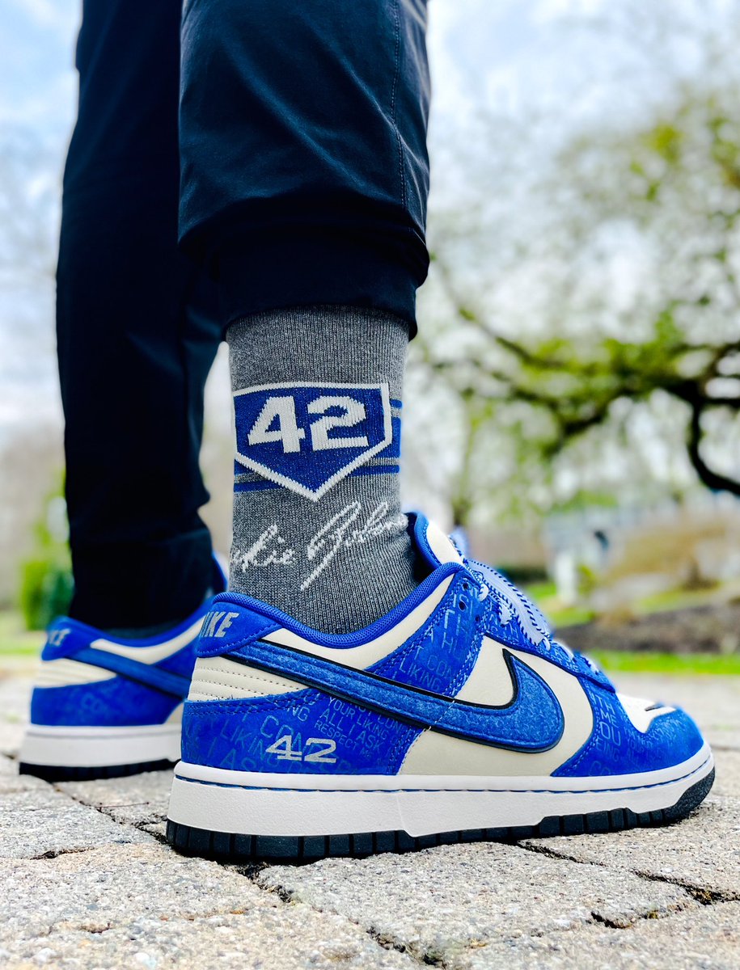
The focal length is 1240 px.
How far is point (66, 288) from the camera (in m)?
0.90
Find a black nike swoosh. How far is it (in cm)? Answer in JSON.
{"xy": [421, 704], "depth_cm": 68.1}
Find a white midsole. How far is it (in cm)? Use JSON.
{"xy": [409, 799], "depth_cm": 66.8}
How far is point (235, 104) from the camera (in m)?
0.66
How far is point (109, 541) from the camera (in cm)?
89.1
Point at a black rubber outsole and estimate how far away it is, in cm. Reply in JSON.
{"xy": [408, 842], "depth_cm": 65.7}
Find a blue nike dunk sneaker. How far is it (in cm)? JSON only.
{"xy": [416, 729], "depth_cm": 67.8}
